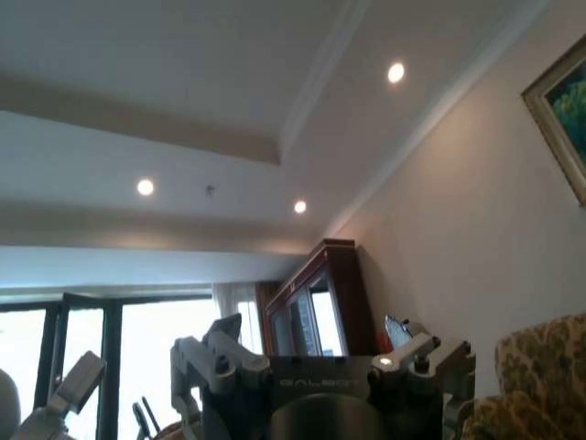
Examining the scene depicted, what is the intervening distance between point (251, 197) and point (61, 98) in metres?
1.633

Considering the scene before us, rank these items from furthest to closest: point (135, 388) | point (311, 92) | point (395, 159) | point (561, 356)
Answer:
point (135, 388)
point (395, 159)
point (311, 92)
point (561, 356)

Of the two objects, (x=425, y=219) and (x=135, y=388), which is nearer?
(x=425, y=219)

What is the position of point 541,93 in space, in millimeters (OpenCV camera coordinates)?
(1549, -624, 1878)

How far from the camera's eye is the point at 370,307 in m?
3.089

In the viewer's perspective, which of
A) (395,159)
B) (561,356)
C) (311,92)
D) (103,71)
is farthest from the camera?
(395,159)

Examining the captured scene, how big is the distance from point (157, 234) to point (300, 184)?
1517 mm

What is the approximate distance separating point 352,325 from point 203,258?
1.705 meters

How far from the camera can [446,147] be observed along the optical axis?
2.453 m

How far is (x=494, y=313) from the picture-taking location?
208.0 cm

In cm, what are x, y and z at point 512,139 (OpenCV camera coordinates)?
(147.8, -44.0, 203.3)

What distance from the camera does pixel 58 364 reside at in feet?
10.134

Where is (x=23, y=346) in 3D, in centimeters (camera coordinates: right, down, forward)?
(-294.9, 97.4, 320.3)

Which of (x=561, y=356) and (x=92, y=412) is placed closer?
(x=561, y=356)

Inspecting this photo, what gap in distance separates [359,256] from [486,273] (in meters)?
1.324

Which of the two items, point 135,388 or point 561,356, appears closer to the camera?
point 561,356

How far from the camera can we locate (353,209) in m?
3.423

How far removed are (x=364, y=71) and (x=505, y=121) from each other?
3.323 ft

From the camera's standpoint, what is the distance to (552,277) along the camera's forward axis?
1.814 m

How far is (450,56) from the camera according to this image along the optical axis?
2.236 meters

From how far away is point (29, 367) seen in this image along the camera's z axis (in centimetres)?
315.8

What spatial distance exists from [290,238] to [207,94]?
1907mm

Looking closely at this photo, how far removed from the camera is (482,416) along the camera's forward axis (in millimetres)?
1430
